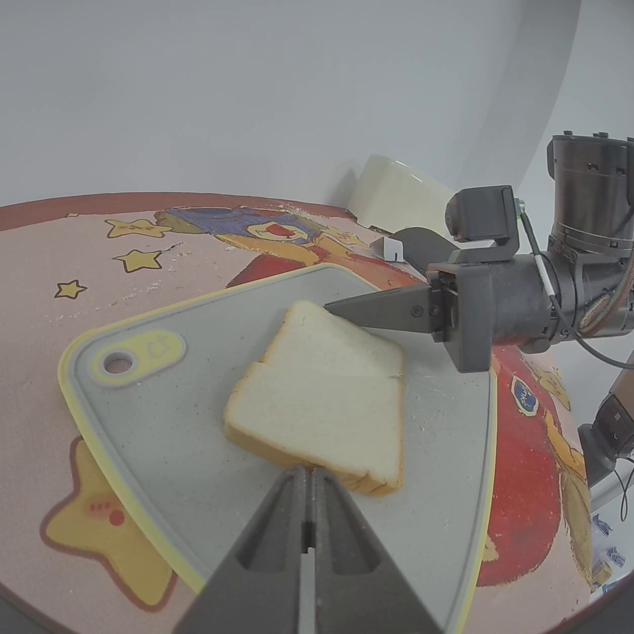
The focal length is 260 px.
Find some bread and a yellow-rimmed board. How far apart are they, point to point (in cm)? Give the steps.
Bread: pixel (321, 405), depth: about 10.6 cm
Yellow-rimmed board: pixel (158, 425), depth: about 9.2 cm
Difference in the image plane: about 6.4 cm
Depth difference = 10.6 - 9.2 = 1.4 cm
Distance = sqrt(difference in the image plane^2 + depth difference^2) = sqrt(6.4^2 + 1.4^2) = 6.6 cm
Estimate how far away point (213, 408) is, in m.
0.107
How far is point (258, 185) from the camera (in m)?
0.449
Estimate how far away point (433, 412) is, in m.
0.147
